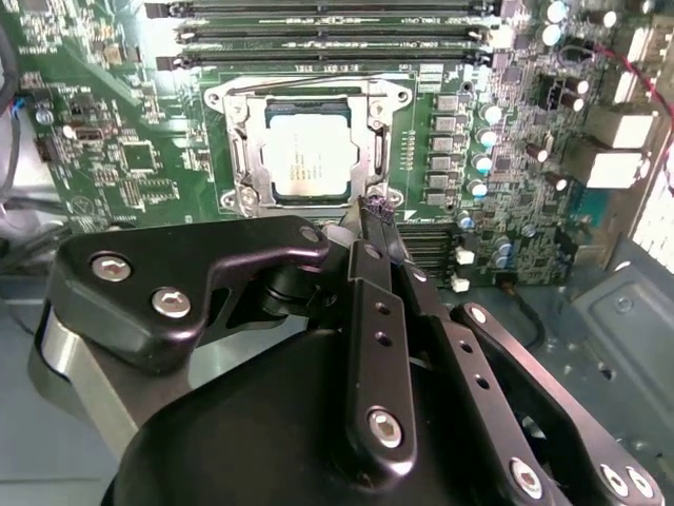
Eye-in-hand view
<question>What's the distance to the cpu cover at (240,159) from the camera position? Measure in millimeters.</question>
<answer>218mm</answer>
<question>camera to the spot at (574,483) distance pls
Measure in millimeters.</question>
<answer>80mm</answer>
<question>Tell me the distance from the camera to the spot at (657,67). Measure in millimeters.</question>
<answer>187mm</answer>
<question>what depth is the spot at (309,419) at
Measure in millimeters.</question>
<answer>69mm</answer>
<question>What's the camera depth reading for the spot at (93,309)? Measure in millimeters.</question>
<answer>68mm</answer>
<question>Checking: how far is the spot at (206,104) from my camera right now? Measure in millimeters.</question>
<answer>208mm</answer>
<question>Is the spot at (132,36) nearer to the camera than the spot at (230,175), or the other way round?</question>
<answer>the spot at (132,36)</answer>
